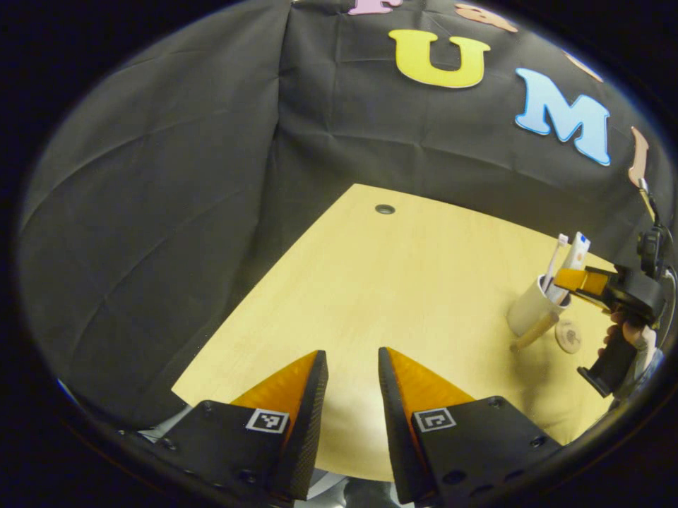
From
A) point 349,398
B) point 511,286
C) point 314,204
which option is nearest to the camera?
point 349,398

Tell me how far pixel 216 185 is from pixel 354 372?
2.477 ft

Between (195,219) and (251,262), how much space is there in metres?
0.405

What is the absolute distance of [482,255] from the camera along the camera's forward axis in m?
0.498

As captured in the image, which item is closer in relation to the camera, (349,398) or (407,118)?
(349,398)

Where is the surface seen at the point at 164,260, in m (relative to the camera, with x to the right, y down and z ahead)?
(-0.546, 0.020, 0.554)

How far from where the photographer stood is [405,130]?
0.657 metres

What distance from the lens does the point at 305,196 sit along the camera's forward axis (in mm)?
1024

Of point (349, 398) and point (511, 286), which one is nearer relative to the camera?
point (349, 398)

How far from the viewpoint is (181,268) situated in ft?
2.061

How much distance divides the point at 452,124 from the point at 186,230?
95.6 centimetres

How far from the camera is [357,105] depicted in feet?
2.194

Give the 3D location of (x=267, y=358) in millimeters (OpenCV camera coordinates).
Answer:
(-109, 177, 293)

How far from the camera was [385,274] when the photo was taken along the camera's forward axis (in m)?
0.447

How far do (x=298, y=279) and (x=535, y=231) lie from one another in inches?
33.25

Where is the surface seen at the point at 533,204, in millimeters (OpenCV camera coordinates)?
(685, -204, 560)

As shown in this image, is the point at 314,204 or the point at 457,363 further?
the point at 314,204

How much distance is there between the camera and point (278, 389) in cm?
9.5

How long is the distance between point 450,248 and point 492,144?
453mm

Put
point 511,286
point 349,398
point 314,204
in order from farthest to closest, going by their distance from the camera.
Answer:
point 314,204
point 511,286
point 349,398

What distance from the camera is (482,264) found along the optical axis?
1.541ft

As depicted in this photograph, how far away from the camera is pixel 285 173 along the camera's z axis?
0.984m

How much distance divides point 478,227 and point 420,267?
0.327m
